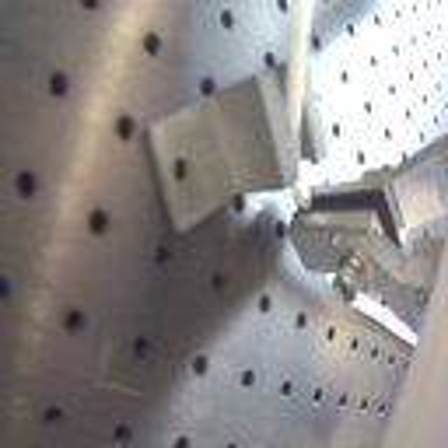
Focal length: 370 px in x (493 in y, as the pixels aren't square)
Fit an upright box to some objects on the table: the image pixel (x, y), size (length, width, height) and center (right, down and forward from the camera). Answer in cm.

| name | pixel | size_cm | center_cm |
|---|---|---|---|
| metal angle bracket | [236, 141] | [3.6, 2.9, 2.9] | [-0.1, -1.7, 12.0] |

